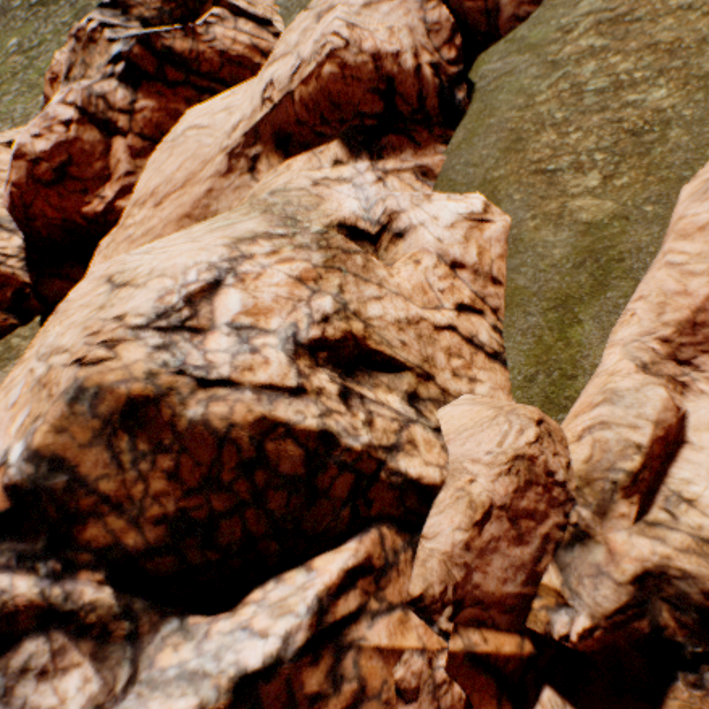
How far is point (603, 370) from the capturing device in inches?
355

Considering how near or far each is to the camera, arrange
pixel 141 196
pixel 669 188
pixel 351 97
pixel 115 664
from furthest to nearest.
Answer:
pixel 141 196 > pixel 351 97 > pixel 669 188 > pixel 115 664

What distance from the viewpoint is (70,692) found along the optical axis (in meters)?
6.27

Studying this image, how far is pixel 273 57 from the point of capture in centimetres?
1956

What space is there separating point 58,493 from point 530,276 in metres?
10.5

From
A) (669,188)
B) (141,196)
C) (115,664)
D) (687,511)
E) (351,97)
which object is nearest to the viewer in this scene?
(115,664)

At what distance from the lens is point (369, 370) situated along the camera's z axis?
902 cm

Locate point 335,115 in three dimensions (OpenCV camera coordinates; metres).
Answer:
(-0.59, -7.28, 15.94)

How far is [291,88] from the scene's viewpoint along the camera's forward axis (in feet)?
53.2

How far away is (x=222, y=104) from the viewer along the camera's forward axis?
20.6 m

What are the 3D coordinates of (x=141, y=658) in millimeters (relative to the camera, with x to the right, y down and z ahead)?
(-2775, 3964, 6668)

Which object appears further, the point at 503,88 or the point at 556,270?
the point at 503,88

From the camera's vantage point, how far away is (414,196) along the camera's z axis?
46.2 ft

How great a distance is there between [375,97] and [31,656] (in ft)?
50.7

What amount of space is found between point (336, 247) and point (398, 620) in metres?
6.89

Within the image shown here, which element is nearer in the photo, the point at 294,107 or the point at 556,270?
the point at 556,270

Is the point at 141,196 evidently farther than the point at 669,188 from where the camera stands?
Yes

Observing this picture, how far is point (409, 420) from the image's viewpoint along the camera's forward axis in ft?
28.0

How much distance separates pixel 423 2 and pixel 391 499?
16.2 meters

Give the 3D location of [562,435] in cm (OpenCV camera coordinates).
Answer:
(342, 133, 845)

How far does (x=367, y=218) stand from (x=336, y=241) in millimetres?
3411

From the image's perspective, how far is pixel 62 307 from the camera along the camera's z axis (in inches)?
404

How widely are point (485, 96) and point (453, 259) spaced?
6968mm
